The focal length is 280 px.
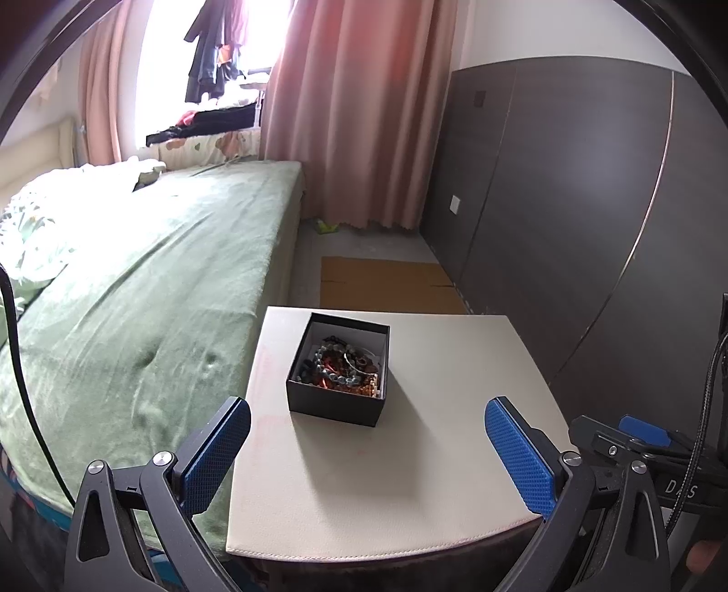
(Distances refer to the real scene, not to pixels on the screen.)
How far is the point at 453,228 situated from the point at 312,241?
0.80 metres

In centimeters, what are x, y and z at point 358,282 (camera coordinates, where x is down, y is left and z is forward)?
(-16.2, 3.9, 130.5)

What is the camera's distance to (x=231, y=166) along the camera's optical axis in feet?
4.15

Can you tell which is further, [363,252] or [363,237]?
[363,237]

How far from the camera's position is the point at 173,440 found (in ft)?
0.78

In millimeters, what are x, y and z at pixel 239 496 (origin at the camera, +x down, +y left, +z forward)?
(175, 124, 211)

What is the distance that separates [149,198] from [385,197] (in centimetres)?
131.1

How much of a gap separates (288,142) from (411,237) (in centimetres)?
99.4

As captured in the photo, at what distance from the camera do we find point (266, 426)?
279mm

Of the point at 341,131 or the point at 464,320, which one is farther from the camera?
the point at 341,131

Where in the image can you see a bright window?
[173, 68]

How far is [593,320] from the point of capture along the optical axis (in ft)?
1.84

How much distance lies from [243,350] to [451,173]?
144.8 cm

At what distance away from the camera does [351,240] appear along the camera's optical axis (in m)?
1.63

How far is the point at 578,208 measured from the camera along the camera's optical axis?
58.3 cm

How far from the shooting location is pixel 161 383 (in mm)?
287

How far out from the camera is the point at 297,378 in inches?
11.82

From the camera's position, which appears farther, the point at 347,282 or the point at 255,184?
the point at 347,282
